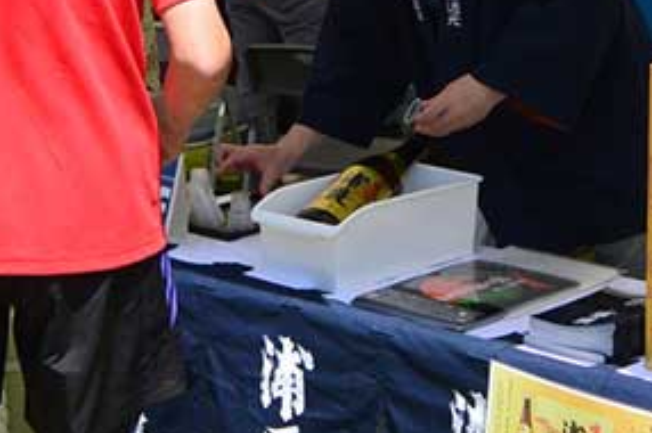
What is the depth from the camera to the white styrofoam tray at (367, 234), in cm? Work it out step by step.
Opposite edges: (257, 248), (481, 221)
Real size across the line of sight ~ 34.1 cm
Apparent size = sqrt((481 - 257)**2 + (248 - 221)**2) = 226 px
Focal length ~ 1720 px
Depth = focal length * real size / apparent size = 1720 * 34.1 / 226 = 259.5 cm
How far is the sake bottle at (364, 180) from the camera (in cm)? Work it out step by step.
Opposite edges: (299, 214), (425, 151)
Real size across the line of sight ~ 22.1 cm
Apparent size = sqrt((425 - 299)**2 + (214 - 151)**2) = 141 px
Depth = focal length * real size / apparent size = 1720 * 22.1 / 141 = 269.6 cm
